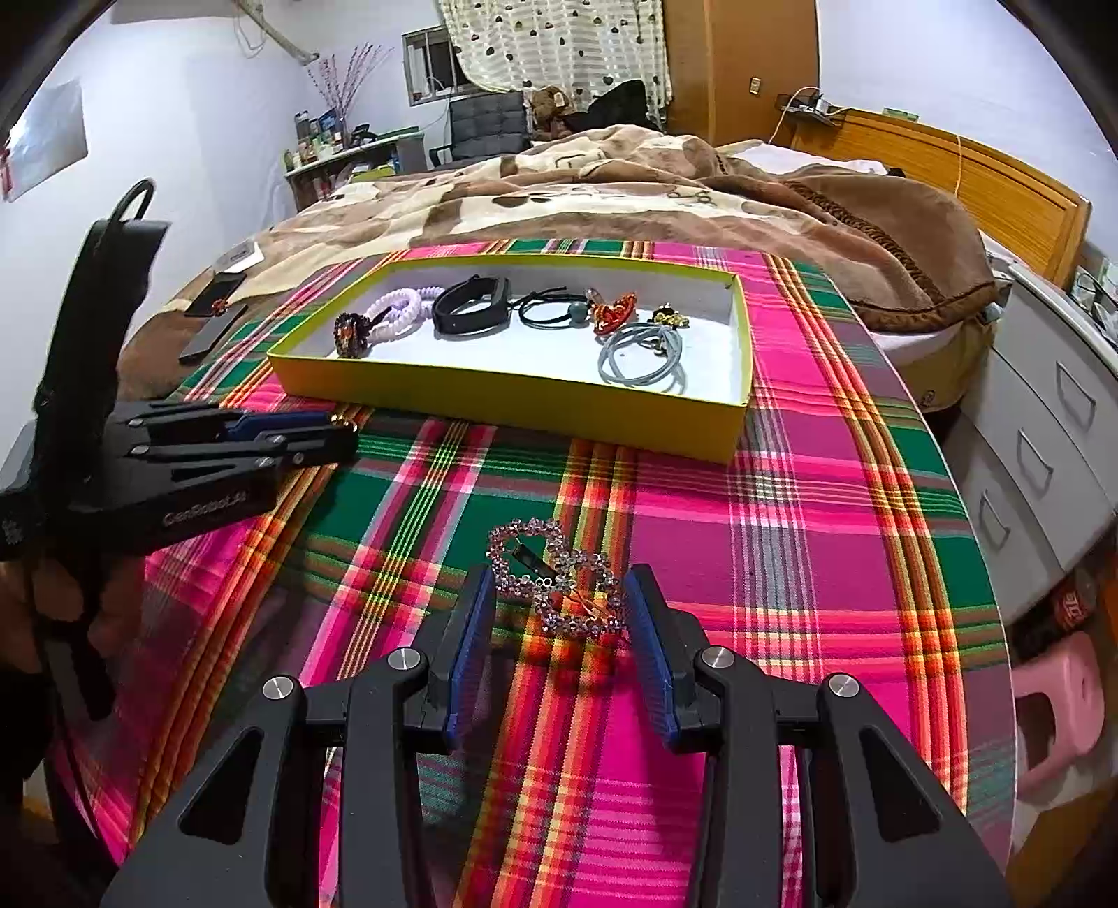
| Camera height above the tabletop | 136 millimetres |
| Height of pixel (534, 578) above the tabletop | 21 millimetres |
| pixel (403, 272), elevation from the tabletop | 19 millimetres |
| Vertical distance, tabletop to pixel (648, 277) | 21 millimetres |
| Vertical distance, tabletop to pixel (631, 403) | 26 millimetres |
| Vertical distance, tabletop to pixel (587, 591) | 20 millimetres |
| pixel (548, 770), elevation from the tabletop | 0 millimetres |
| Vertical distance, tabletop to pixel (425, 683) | 54 millimetres |
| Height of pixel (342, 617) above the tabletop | 0 millimetres |
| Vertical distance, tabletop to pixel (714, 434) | 17 millimetres |
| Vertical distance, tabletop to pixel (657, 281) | 19 millimetres |
